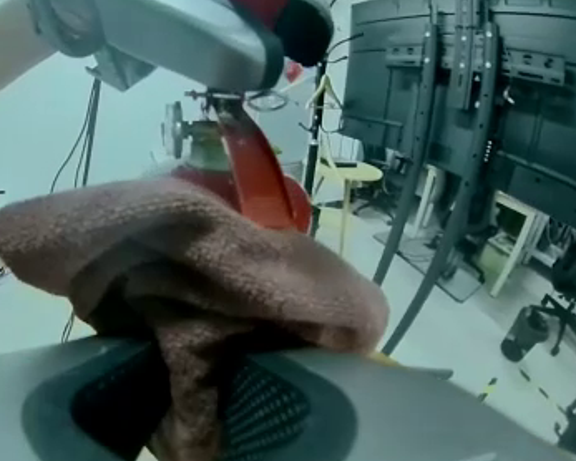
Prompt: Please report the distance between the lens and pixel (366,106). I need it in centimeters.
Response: 118.9

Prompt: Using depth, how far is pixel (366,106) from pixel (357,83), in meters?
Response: 0.134

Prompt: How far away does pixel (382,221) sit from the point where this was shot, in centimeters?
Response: 290.1

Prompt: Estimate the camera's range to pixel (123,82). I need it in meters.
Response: 0.126

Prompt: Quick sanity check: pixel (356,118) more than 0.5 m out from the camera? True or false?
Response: True.

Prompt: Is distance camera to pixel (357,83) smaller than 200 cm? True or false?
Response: True.

